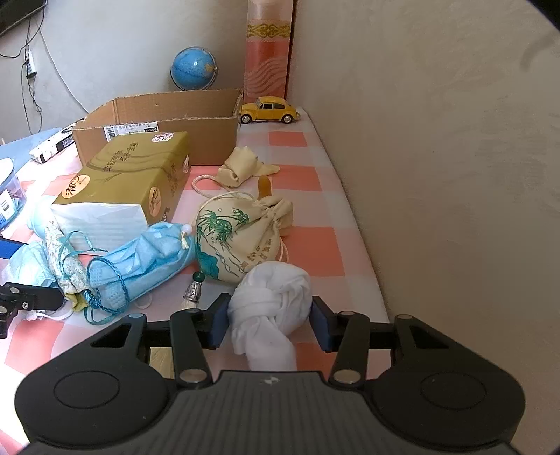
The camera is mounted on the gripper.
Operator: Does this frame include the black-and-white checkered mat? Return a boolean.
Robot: false
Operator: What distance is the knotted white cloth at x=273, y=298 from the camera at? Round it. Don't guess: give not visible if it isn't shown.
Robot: 0.13 m
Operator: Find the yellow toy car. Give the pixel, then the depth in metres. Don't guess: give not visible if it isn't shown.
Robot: x=269, y=110, 0.42 m
